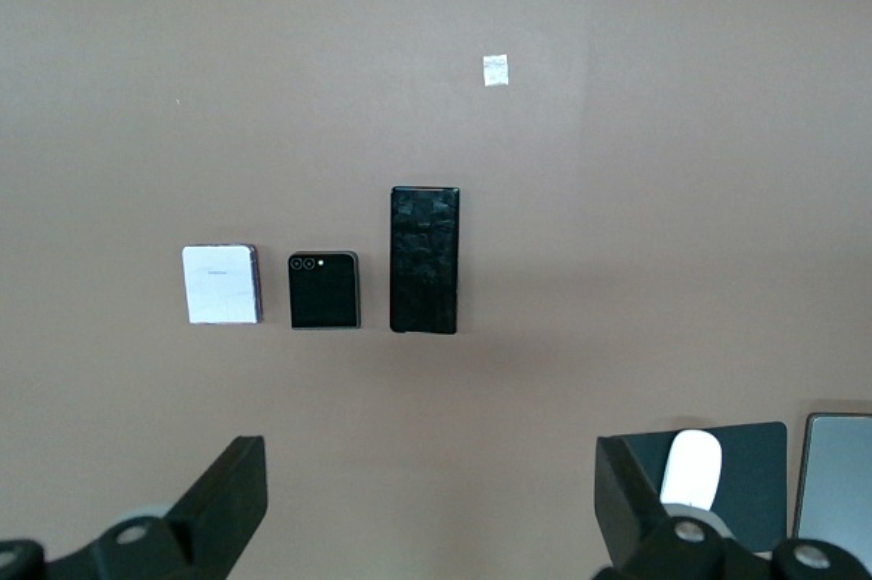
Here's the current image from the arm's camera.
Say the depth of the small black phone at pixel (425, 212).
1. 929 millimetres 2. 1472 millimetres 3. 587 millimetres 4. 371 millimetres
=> 3
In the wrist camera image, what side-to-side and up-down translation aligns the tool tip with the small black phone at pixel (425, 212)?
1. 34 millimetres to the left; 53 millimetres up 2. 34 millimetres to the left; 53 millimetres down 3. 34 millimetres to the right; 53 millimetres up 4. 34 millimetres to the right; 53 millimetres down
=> 1
